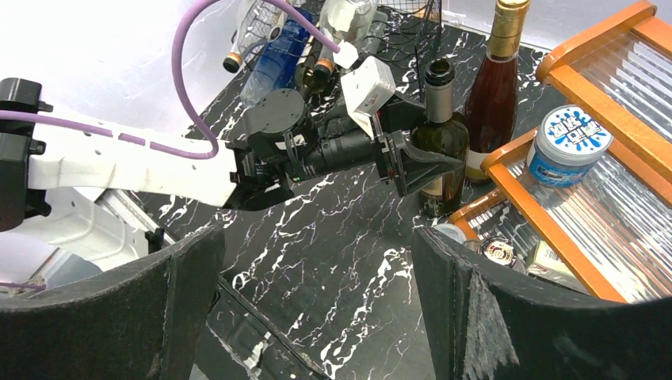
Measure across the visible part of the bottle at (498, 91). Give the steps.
Real span ≈ 5.3 cm
Endpoints: (471, 88), (517, 93)
Span in pixels = √((517 − 471)² + (93 − 88)²) = 46 px
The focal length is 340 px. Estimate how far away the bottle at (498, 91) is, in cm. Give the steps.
Depth = focal length × real span ÷ span in pixels = 340 × 5.3 ÷ 46 = 39.2 cm
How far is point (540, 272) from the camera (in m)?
0.45
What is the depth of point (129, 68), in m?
0.69
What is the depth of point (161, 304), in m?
0.09
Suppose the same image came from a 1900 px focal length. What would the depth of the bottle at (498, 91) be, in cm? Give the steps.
Depth = focal length × real span ÷ span in pixels = 1900 × 5.3 ÷ 46 = 218.9 cm
